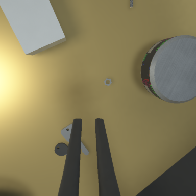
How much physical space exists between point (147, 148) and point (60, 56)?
0.639 ft

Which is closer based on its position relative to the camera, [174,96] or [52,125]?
[174,96]

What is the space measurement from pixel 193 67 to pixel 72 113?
0.550 feet

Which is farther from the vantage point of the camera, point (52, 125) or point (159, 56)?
point (52, 125)

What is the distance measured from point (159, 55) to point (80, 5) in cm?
11.5

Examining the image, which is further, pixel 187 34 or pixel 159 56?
pixel 187 34

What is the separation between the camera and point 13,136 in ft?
0.736

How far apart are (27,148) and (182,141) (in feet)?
0.799

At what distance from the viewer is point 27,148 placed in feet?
0.759

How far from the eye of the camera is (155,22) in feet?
0.719

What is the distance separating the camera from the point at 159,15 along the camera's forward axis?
218mm

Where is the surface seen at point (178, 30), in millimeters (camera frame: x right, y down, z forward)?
(111, -92, 226)

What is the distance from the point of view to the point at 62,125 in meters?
0.232

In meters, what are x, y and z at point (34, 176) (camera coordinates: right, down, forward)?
(-0.096, 0.120, 0.243)

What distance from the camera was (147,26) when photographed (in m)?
0.219

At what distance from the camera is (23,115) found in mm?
220

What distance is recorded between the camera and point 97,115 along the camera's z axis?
9.30 inches

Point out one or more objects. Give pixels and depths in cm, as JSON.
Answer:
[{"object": "can", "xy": [177, 68], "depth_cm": 20.1}, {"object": "nut", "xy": [109, 81], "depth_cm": 22.4}, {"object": "key", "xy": [67, 137], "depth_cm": 23.3}]
